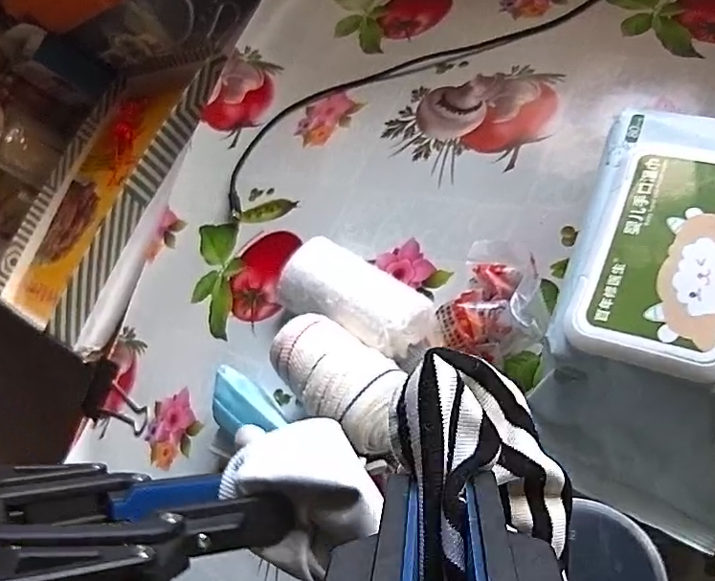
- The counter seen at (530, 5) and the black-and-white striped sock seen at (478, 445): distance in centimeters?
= 38.0
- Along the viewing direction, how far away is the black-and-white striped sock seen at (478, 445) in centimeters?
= 11.8
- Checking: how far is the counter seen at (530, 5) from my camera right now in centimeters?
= 39.0
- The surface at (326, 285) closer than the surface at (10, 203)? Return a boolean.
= true
